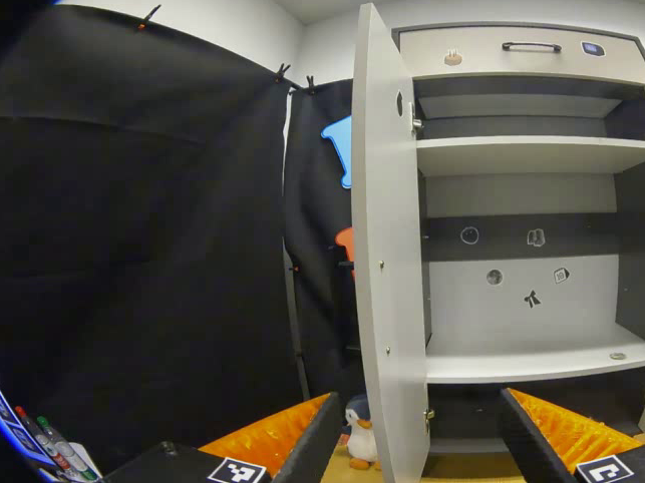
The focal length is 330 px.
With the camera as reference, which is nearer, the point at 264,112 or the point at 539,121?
the point at 539,121

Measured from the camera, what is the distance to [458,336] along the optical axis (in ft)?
2.119

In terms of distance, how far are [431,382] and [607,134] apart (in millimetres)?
745

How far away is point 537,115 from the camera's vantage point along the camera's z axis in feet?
1.883

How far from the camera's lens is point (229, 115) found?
893mm

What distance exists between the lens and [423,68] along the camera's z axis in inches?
18.56

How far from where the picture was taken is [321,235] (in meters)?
1.115

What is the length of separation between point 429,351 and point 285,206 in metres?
0.750

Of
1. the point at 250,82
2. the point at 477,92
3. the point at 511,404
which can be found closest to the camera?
the point at 511,404

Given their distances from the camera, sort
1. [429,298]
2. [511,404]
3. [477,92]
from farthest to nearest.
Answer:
[429,298]
[477,92]
[511,404]

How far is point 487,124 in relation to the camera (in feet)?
2.078

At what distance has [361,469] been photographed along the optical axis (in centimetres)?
61.0

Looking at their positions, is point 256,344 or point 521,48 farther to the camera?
point 256,344

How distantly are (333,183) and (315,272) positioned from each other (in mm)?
350

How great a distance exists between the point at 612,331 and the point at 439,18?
1.823m

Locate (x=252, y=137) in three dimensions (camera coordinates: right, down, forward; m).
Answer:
(-0.247, -0.372, 0.982)

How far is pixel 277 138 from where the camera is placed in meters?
1.079

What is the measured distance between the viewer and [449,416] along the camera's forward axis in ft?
1.800

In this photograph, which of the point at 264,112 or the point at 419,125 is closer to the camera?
the point at 419,125

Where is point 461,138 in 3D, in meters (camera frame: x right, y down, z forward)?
(0.210, -0.191, 0.452)

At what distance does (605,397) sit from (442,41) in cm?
91.9

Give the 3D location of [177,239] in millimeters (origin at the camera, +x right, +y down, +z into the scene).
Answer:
(-383, -9, 774)

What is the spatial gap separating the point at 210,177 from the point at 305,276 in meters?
0.501
